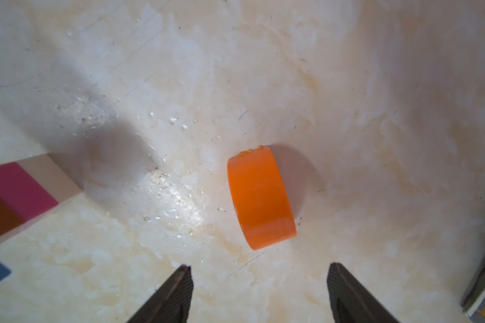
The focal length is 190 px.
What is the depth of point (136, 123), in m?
0.13
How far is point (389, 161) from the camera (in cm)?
15.3
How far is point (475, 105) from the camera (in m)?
0.15
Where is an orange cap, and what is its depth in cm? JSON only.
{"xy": [260, 200], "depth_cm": 11.4}
